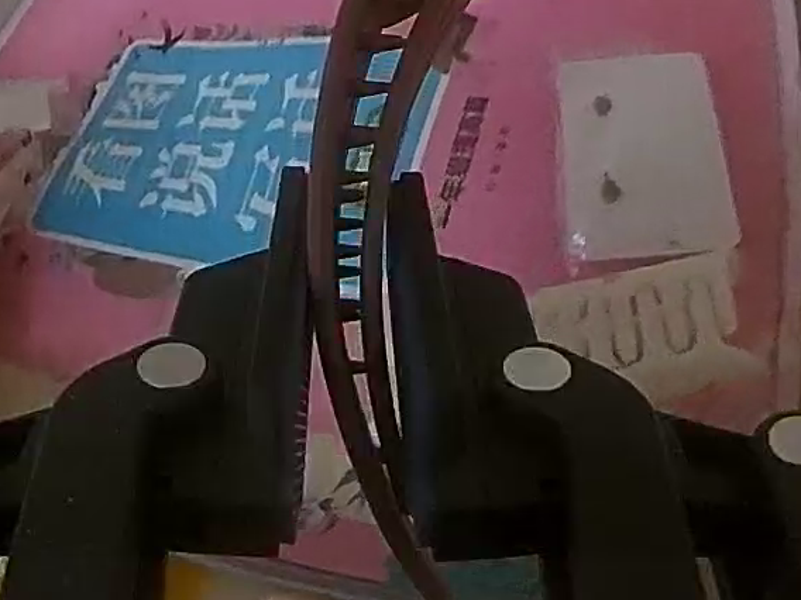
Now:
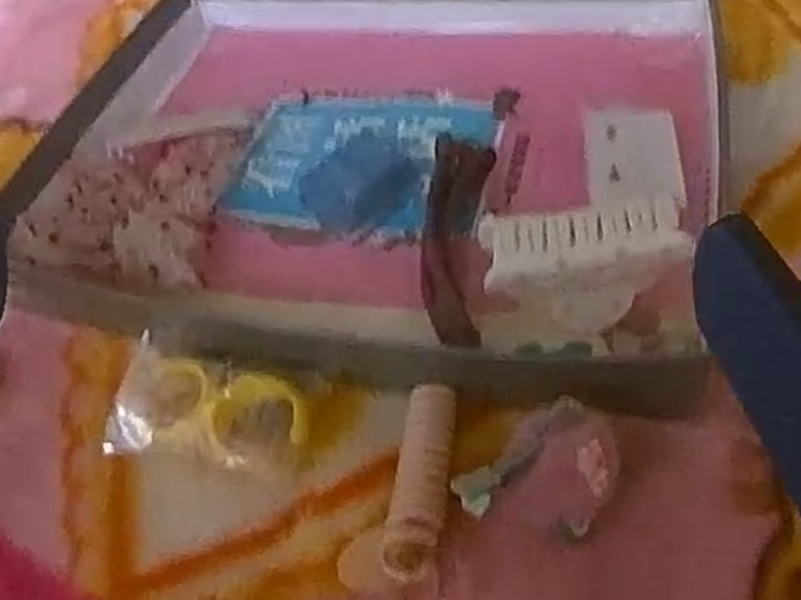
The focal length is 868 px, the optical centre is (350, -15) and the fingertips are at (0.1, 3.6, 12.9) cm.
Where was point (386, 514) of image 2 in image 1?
out of view
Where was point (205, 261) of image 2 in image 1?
out of view
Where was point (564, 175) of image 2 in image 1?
[530, 185]
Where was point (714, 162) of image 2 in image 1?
[792, 140]
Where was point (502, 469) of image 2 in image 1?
out of view
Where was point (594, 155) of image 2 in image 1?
[573, 152]
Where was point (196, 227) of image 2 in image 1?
out of view
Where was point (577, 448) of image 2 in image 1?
out of view
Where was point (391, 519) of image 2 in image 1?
out of view
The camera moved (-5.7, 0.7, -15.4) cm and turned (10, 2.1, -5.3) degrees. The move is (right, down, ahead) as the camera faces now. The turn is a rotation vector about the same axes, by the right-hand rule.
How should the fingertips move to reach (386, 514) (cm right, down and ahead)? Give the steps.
Same point in image 1: out of view, so can't triangulate
Depth by eye ~ 24.3 cm
Right of the camera ~ 1.2 cm
Down from the camera ~ 17.2 cm
From the fingertips = (right, down, depth) - fingertips = (1.2, 17.2, 24.3) - (0.1, 3.6, 12.9) = (1.1, 13.6, 11.4) cm
Between the fingers? no
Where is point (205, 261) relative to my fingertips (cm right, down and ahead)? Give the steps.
Same point in image 1: out of view, so can't triangulate
Depth by eye ~ 33.7 cm
Right of the camera ~ -5.9 cm
Down from the camera ~ 11.3 cm
From the fingertips = (right, down, depth) - fingertips = (-5.9, 11.3, 33.7) - (0.1, 3.6, 12.9) = (-6.0, 7.7, 20.8) cm
Between the fingers? no
